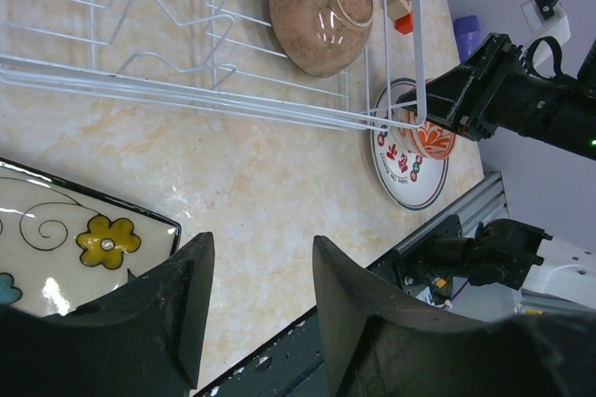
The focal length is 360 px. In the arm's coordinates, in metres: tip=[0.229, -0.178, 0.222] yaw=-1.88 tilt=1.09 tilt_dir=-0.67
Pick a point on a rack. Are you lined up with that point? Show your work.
Rack: at (58, 45)
Going straight down, the gripper lands at: (135, 240)
Error right in the image ≈ -0.068 m
Error up in the image ≈ 0.159 m
Image right, in the arm's axes = (cos(yaw), sin(yaw)) = (cos(-1.88), sin(-1.88)) = (-0.304, -0.953)
Image up, in the arm's axes = (-sin(yaw), cos(yaw)) = (0.953, -0.304)
Move = error right × image right + error up × image up = -0.068 × (-0.304, -0.953) + 0.159 × (0.953, -0.304) = (0.172, 0.016) m
Target = tip + move = (0.229, -0.178) + (0.172, 0.016) = (0.401, -0.162) m
Distance to move = √(0.172² + 0.016²) = 0.173 m
Lined up (within 0.02 m)? 0.173 ≥ 0.02, so no
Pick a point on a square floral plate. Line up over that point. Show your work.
Square floral plate: at (21, 240)
Going straight down, the gripper lands at: (135, 240)
Error right in the image ≈ -0.083 m
Error up in the image ≈ -0.001 m
Image right, in the arm's axes = (cos(yaw), sin(yaw)) = (cos(-1.88), sin(-1.88)) = (-0.304, -0.953)
Image up, in the arm's axes = (-sin(yaw), cos(yaw)) = (0.953, -0.304)
Move = error right × image right + error up × image up = -0.083 × (-0.304, -0.953) + (-0.001) × (0.953, -0.304) = (0.024, 0.079) m
Target = tip + move = (0.229, -0.178) + (0.024, 0.079) = (0.253, -0.099) m
Distance to move = √(0.024² + 0.079²) = 0.083 m
Lined up to begin with (within 0.02 m)? 0.083 ≥ 0.02, so no
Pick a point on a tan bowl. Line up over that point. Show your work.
Tan bowl: at (321, 28)
Going straight down, the gripper lands at: (135, 240)
Error right in the image ≈ 0.158 m
Error up in the image ≈ 0.214 m
Image right, in the arm's axes = (cos(yaw), sin(yaw)) = (cos(-1.88), sin(-1.88)) = (-0.304, -0.953)
Image up, in the arm's axes = (-sin(yaw), cos(yaw)) = (0.953, -0.304)
Move = error right × image right + error up × image up = 0.158 × (-0.304, -0.953) + 0.214 × (0.953, -0.304) = (0.156, -0.216) m
Target = tip + move = (0.229, -0.178) + (0.156, -0.216) = (0.385, -0.394) m
Distance to move = √(0.156² + (-0.216)²) = 0.266 m
Lined up to begin with (within 0.02 m)? 0.266 ≥ 0.02, so no
